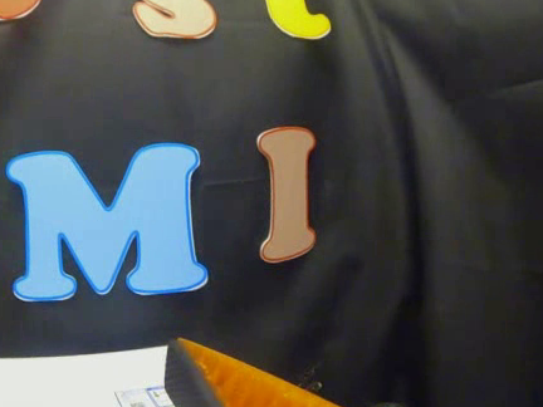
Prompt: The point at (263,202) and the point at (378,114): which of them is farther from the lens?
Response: The point at (378,114).

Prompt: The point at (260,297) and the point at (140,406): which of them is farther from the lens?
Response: The point at (260,297).

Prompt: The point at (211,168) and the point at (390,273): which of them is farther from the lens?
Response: The point at (390,273).

